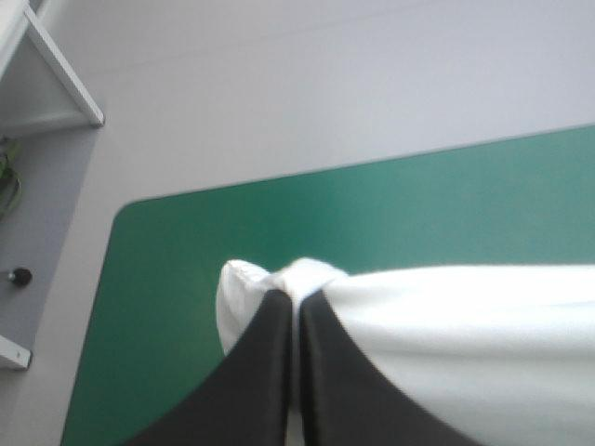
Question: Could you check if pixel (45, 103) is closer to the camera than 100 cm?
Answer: No

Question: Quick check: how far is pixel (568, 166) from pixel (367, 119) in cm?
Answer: It comes to 129.0 cm.

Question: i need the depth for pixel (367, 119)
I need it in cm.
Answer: I'd say 185.0 cm.

